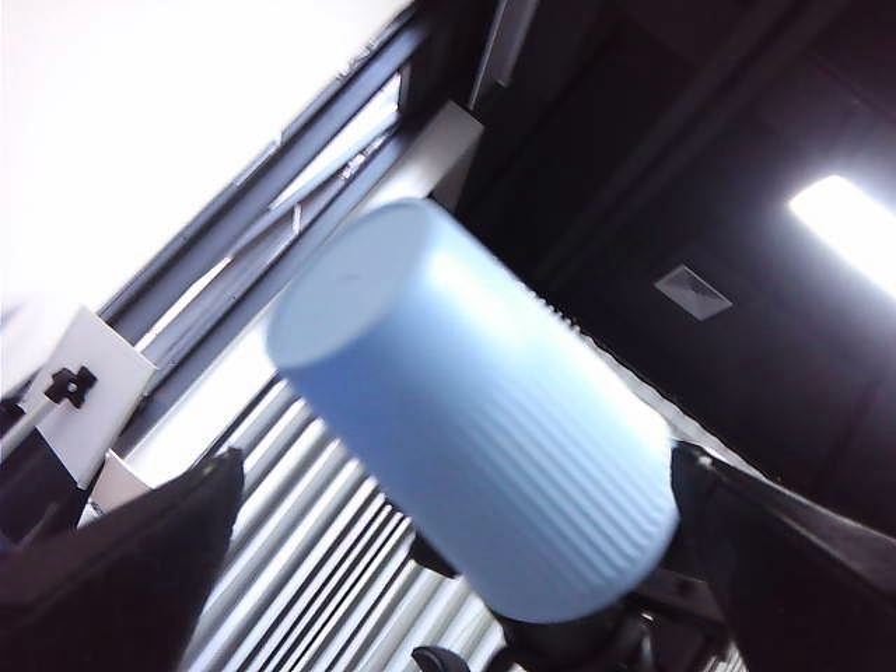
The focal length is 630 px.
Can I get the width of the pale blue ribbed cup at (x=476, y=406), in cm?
8.9 cm
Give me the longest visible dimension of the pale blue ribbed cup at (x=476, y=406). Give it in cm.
16.5 cm
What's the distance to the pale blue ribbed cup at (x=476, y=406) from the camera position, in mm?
198 mm
